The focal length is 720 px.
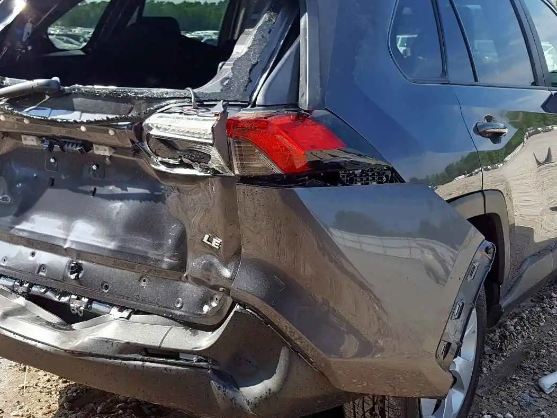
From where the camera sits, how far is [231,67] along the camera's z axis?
214 cm

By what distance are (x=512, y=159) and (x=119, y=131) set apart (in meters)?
1.69

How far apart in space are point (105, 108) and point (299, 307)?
87 cm

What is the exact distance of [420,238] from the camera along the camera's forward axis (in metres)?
2.23

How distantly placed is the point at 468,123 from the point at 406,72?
38 centimetres

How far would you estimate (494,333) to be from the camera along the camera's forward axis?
4.22 meters

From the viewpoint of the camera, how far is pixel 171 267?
7.54 feet

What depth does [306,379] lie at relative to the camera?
7.03 feet

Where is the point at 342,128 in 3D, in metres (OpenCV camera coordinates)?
(0.19, -0.24, 2.11)

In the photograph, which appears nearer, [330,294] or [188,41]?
[330,294]

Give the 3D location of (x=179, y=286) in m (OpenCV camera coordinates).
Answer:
(-0.31, 0.25, 2.29)

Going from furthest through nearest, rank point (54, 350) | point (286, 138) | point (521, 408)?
point (521, 408) → point (54, 350) → point (286, 138)

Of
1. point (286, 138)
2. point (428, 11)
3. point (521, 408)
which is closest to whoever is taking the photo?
point (286, 138)

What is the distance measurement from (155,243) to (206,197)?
0.31 metres

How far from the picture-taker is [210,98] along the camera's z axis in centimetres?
209

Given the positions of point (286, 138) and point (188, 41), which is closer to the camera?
point (286, 138)

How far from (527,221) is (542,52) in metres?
1.04

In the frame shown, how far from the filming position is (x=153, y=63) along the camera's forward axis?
11.6ft

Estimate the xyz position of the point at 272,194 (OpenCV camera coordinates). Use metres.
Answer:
(-0.02, -0.04, 2.00)

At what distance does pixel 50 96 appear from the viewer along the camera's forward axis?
7.91 ft

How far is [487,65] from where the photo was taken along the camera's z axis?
313cm

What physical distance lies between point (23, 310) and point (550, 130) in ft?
8.16
